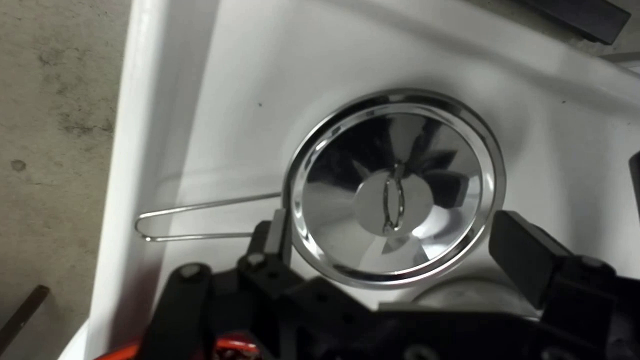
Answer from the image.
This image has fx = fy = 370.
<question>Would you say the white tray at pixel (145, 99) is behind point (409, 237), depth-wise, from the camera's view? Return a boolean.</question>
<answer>false</answer>
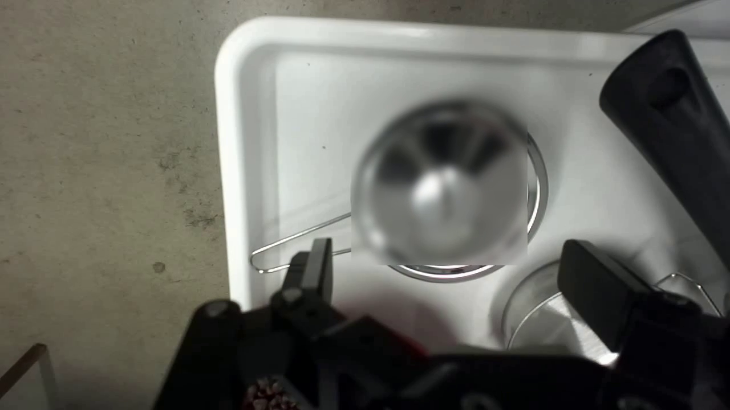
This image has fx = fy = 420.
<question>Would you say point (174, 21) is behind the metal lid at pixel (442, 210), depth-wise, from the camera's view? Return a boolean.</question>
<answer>true</answer>
